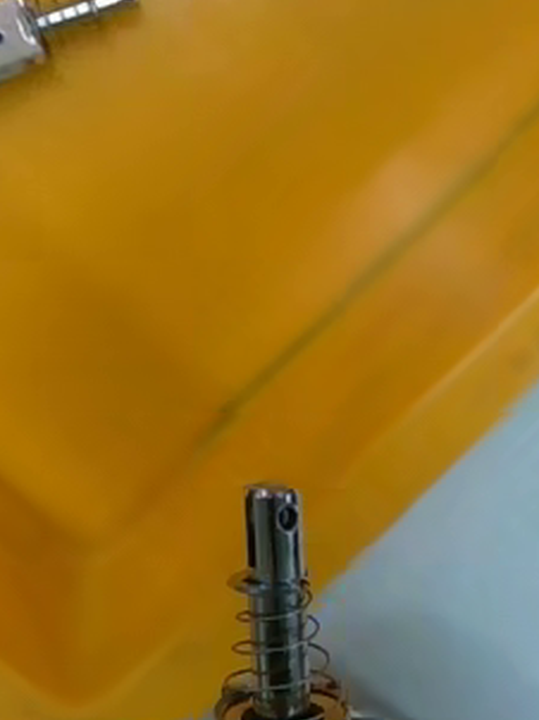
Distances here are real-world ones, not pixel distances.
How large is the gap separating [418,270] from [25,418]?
10.4cm

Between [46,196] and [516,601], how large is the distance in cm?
17.4

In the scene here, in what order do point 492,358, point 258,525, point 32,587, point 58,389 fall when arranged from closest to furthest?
point 258,525, point 492,358, point 32,587, point 58,389

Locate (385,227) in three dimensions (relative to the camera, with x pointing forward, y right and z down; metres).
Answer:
(0.236, 0.029, -0.033)

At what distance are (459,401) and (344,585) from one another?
10.2 cm

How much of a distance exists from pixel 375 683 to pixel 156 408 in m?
0.107

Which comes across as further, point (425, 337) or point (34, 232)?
point (34, 232)

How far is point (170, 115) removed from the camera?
223 millimetres

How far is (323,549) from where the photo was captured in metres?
0.184

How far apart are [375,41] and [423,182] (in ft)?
0.117

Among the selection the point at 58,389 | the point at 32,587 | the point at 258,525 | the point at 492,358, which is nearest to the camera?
the point at 258,525

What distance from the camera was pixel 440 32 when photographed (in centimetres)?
22.6

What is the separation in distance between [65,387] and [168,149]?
64 millimetres

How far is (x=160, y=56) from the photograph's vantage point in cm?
21.9

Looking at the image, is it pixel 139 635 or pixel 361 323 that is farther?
pixel 361 323

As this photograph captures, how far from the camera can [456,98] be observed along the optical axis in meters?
0.230

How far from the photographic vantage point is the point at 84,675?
19.4 cm

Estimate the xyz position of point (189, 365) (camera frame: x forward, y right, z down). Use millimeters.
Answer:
(239, -20, 2)

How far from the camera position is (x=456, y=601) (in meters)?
0.270

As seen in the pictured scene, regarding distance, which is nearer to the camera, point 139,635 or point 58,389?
point 139,635

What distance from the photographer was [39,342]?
0.232 meters

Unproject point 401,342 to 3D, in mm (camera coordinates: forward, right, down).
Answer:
(203, 29, -4)

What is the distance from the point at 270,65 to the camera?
0.730 feet
